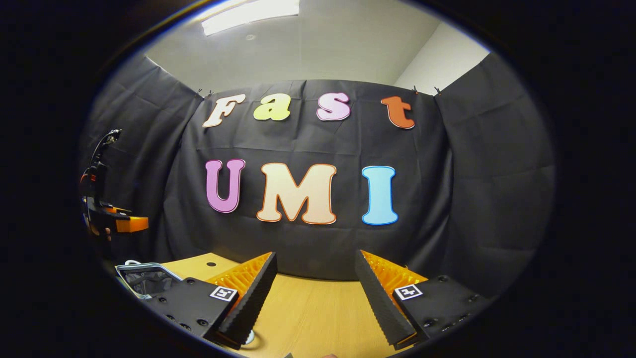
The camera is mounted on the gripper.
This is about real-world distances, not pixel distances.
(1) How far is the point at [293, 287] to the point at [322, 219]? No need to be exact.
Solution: around 39 centimeters
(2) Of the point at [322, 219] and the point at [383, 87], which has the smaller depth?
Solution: the point at [322, 219]
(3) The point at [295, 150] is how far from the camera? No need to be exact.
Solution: around 77 centimeters
